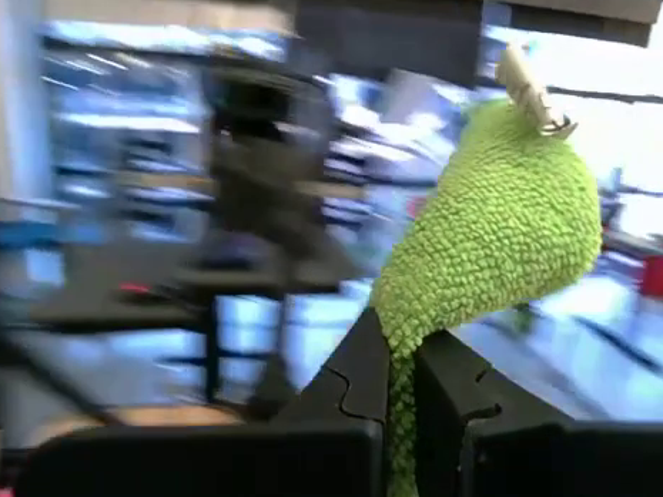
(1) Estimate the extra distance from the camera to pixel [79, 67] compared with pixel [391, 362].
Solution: 125.4 in
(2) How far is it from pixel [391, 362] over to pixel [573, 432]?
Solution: 1.9 in
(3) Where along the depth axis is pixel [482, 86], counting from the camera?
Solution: 139.5 in
